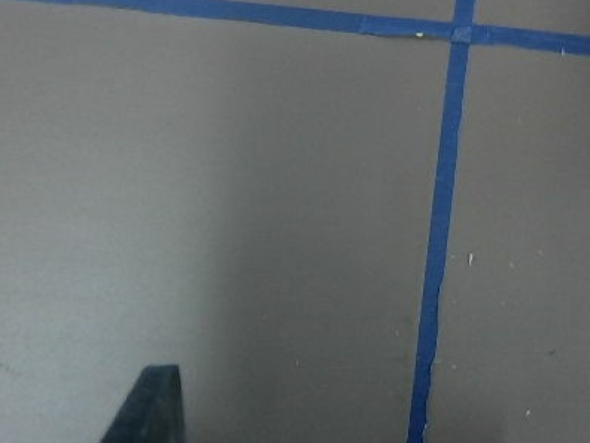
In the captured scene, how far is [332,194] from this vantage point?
1.146 feet

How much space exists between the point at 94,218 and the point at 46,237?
25 mm

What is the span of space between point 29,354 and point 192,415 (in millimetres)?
86

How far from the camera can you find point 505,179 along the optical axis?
1.141ft

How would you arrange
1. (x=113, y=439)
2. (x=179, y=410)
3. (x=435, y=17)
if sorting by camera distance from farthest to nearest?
(x=435, y=17) > (x=179, y=410) > (x=113, y=439)

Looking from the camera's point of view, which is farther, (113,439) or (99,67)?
(99,67)

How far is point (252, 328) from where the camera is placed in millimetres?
355

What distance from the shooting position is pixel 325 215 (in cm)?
35.0

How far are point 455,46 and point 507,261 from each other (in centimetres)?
11.2

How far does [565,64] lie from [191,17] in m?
0.189

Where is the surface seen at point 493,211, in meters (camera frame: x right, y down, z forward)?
(0.101, -0.005, 0.349)

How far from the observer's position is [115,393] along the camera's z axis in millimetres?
358

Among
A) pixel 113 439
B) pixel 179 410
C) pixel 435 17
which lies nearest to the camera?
pixel 113 439

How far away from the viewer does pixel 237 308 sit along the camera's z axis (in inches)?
13.93

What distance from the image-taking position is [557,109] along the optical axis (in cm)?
34.5

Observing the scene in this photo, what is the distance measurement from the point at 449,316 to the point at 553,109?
118 millimetres

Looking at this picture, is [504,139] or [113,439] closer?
[113,439]

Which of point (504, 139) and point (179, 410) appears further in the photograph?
point (504, 139)

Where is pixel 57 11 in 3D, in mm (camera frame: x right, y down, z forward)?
(-115, -102, 344)

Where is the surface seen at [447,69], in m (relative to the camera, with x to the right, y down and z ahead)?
(0.077, -0.076, 0.344)

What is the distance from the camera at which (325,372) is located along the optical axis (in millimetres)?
356

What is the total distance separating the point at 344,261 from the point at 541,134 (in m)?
0.119

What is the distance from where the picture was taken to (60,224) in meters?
0.352
